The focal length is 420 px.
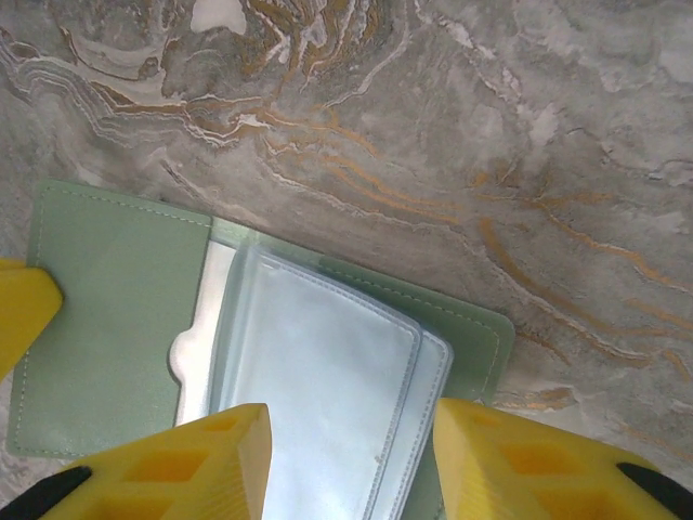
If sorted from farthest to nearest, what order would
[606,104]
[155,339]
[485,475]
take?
1. [155,339]
2. [606,104]
3. [485,475]

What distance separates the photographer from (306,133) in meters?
0.127

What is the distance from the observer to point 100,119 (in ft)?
0.515

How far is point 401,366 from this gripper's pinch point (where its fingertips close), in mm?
30

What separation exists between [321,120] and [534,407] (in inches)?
3.96

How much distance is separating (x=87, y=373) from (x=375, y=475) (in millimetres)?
111

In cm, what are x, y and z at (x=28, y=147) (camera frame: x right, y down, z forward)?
(-13.2, -4.7, 17.4)

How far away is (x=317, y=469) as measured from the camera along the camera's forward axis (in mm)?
133

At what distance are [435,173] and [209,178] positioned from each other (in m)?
0.076

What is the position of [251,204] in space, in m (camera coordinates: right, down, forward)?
(-0.031, -0.018, 0.138)

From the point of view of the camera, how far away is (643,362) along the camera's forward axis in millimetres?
103

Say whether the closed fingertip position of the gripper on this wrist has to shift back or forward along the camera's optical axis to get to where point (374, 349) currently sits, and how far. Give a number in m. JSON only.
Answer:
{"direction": "forward", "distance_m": 0.027}

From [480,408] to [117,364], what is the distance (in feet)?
0.435

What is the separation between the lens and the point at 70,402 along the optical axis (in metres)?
0.157

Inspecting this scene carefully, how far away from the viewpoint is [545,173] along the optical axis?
10.5 centimetres

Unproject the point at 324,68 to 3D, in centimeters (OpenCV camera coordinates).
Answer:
(-0.7, -5.6, 12.2)

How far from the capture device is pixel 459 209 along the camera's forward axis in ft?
0.374

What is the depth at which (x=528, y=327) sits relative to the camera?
0.111 metres

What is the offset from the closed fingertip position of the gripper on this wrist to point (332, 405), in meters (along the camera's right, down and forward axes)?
(-0.006, 0.009, 0.035)

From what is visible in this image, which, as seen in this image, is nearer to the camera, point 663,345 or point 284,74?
point 663,345

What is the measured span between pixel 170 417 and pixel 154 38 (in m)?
0.136

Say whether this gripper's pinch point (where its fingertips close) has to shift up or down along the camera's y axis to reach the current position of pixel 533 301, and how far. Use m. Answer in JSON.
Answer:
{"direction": "up", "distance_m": 0.025}

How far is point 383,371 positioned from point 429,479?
0.038 m

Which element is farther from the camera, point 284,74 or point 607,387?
point 284,74

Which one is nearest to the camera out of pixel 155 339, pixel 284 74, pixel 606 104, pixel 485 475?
pixel 485 475

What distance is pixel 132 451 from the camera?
0.070m

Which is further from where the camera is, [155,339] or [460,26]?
[155,339]
